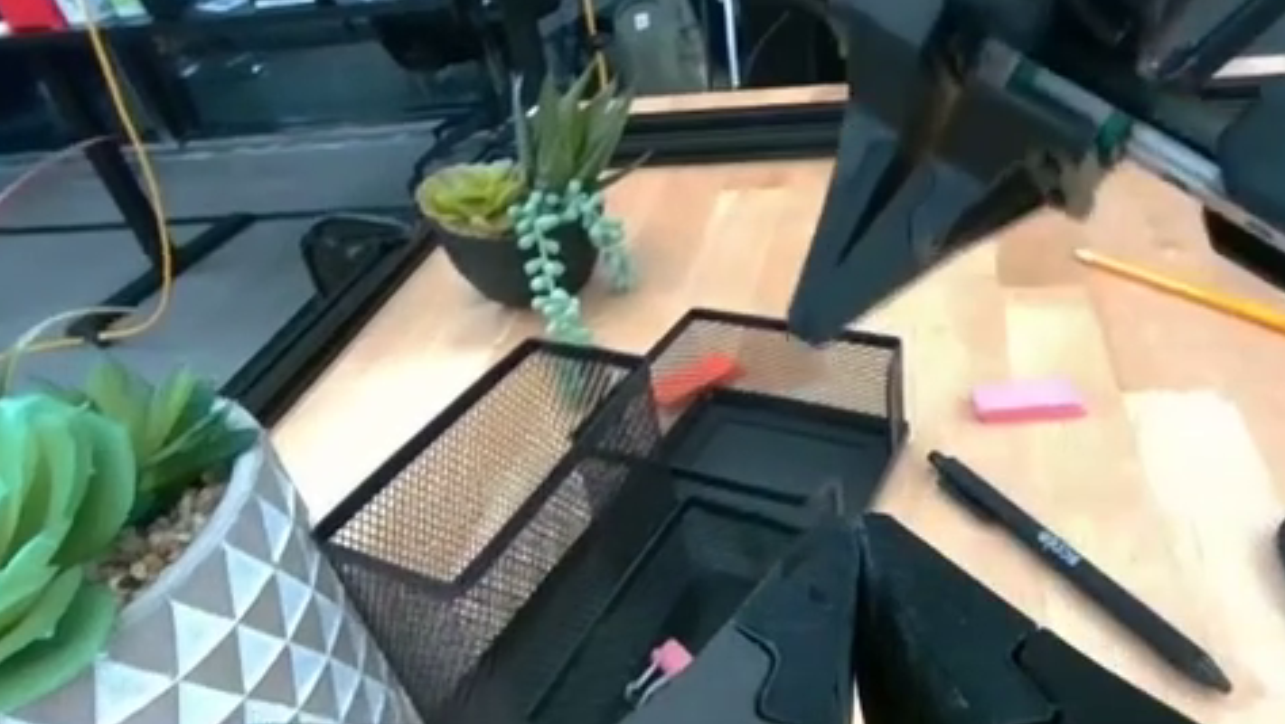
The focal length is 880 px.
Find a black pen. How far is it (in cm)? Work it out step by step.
Position in the image: (1072, 568)
Opposite edges: (933, 457), (1228, 690)
Apparent span = √((1228 − 933)² + (690 − 457)²) = 376 px
Actual span ≈ 13.9 cm
Depth = focal length × actual span ÷ apparent span = 880 × 13.9 ÷ 376 = 32.5 cm
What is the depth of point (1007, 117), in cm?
19.8
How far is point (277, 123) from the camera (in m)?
3.487
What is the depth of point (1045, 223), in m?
0.543
